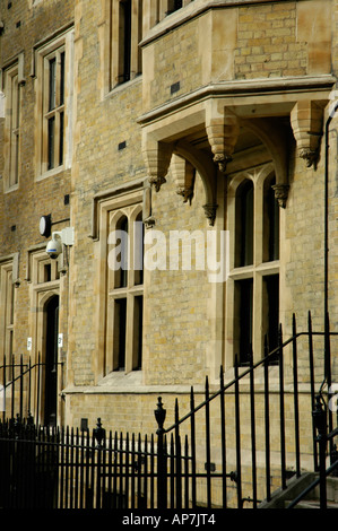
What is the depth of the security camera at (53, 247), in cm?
2914.1
